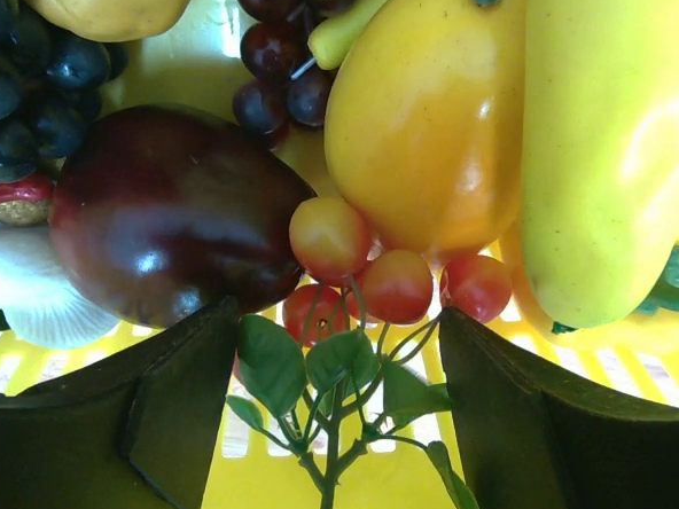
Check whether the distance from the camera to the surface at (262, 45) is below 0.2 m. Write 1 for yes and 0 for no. 1
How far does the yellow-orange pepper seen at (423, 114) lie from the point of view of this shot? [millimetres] 110 mm.
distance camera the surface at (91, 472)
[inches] 2.5 in, roughly.
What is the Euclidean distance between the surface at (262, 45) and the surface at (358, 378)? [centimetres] Just about 10.2 cm.
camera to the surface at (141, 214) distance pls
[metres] That's 0.132 m.
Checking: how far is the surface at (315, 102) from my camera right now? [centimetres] Depth: 14.5 cm.
